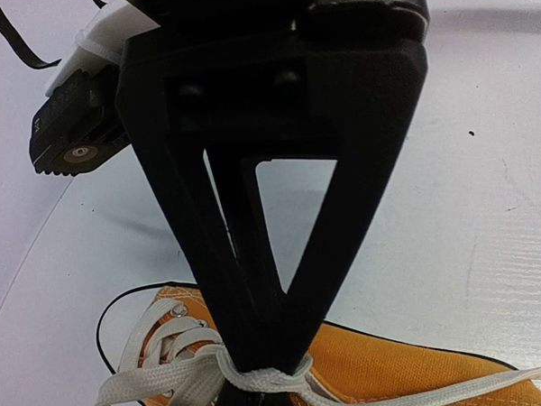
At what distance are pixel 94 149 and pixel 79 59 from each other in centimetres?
4.0

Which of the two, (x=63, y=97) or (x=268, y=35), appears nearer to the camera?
(x=268, y=35)

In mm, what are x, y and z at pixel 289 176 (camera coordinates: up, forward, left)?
(20, 235, -15)

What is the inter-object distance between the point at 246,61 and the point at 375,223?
0.153 m

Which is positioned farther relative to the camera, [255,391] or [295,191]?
[295,191]

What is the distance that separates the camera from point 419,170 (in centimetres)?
18.8

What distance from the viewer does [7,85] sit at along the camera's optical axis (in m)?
0.353

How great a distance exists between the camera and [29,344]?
0.255 metres

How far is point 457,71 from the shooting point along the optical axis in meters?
0.222

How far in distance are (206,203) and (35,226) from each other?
53.9 centimetres

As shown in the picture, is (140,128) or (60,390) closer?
(140,128)

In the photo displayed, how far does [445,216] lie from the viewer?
0.163 m

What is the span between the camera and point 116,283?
0.811 feet

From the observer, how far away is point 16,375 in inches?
9.24

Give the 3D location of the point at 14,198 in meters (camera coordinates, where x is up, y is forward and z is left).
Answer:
(0.005, 0.393, 0.430)

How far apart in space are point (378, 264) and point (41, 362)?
33.5 centimetres

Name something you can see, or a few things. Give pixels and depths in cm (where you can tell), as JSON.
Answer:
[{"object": "shoes", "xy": [409, 367], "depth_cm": 9.2}, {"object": "white lace", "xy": [265, 380]}]

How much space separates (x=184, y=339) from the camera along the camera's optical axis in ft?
0.437
